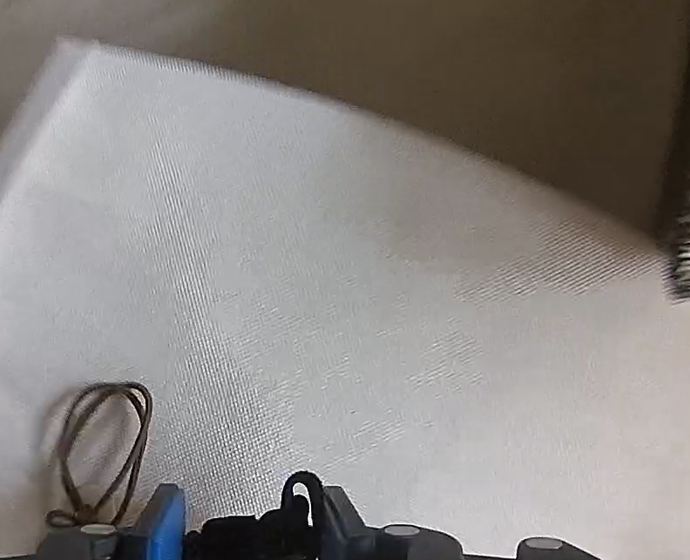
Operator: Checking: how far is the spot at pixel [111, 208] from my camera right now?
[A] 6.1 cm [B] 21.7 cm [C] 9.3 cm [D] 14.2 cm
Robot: B
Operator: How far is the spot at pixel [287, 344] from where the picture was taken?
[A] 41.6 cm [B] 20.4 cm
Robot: B
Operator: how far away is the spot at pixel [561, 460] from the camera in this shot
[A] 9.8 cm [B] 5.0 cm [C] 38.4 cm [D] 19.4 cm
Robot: D
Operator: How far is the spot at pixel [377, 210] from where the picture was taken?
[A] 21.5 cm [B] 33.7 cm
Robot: A
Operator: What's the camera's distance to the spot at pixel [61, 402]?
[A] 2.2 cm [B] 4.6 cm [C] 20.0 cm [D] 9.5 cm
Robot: C
